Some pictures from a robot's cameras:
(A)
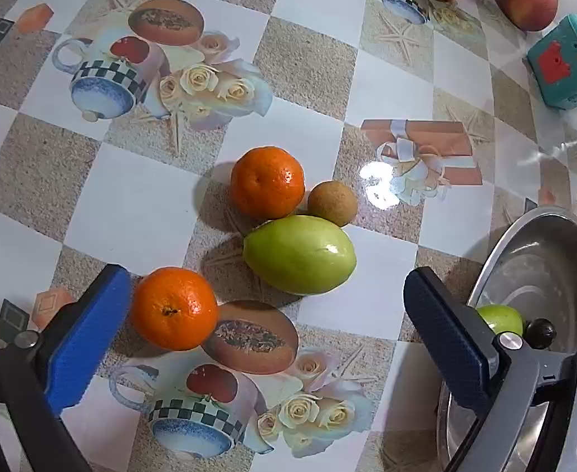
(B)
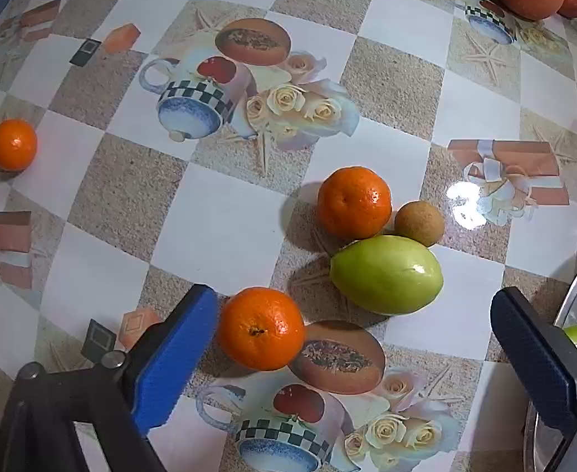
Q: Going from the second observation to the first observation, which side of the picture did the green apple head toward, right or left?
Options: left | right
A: left
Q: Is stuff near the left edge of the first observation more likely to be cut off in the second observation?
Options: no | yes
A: no
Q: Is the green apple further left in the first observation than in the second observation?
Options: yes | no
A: yes
